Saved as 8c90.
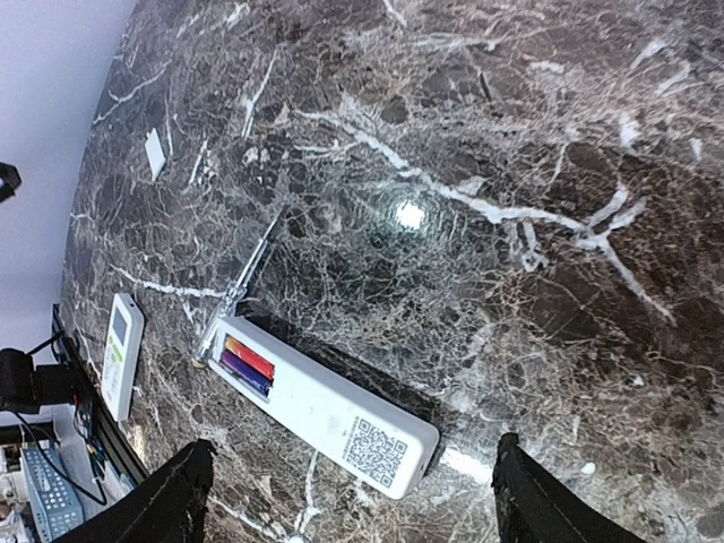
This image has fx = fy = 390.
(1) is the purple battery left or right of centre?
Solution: Left.
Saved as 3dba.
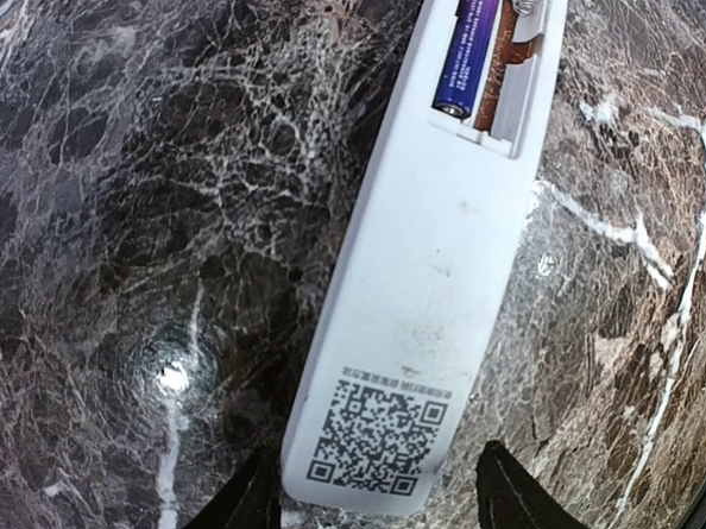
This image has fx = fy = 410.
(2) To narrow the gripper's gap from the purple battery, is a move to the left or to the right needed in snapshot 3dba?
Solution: Right.
